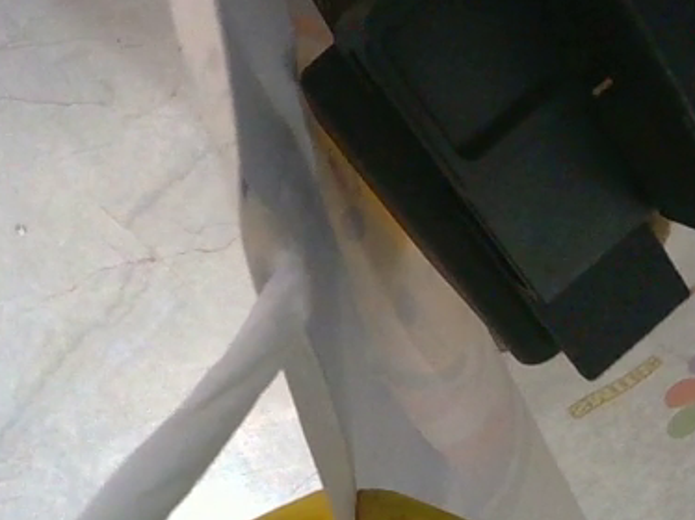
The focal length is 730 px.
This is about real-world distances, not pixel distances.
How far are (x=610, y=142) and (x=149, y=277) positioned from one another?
0.254 metres

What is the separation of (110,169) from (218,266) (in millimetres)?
60

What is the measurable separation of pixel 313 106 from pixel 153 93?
0.733 ft

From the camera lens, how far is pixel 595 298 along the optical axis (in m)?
0.103

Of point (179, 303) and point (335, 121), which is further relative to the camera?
point (179, 303)

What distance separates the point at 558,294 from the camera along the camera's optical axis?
95 millimetres

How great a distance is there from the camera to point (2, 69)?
0.290 meters

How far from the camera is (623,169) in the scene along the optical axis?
91 millimetres

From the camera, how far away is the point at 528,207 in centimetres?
8.9

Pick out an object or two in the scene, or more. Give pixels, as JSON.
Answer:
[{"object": "white paper bag", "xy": [409, 402]}]

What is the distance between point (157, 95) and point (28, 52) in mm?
52

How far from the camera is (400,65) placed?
0.266 feet

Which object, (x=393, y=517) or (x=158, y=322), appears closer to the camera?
(x=393, y=517)

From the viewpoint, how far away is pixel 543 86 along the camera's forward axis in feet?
0.280

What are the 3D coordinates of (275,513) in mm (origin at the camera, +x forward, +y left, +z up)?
(82, 8, -29)

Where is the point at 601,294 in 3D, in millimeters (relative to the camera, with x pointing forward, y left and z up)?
(104, -36, -5)

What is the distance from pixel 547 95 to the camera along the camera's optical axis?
0.085 m

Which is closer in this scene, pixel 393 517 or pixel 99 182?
pixel 393 517
